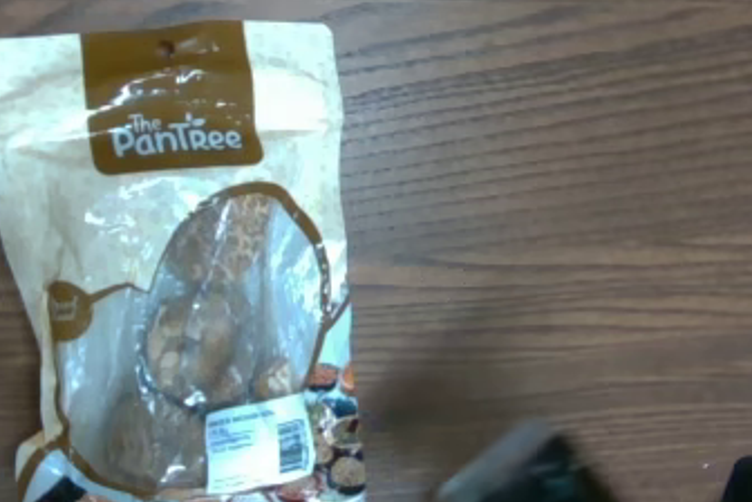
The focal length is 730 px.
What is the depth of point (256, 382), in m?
0.316
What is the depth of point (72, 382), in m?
0.291
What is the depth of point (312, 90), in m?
0.325
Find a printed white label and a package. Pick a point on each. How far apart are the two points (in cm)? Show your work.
Printed white label: pixel (260, 433), depth ≈ 31.5 cm
Package: pixel (160, 131), depth ≈ 29.6 cm
Offset across the image ≈ 13.4 cm
Depth offset = 31.5 − 29.6 = 1.9 cm
Distance = √(offset across the image² + depth offset²) = √(13.4² + 1.9²) = 13.5 cm
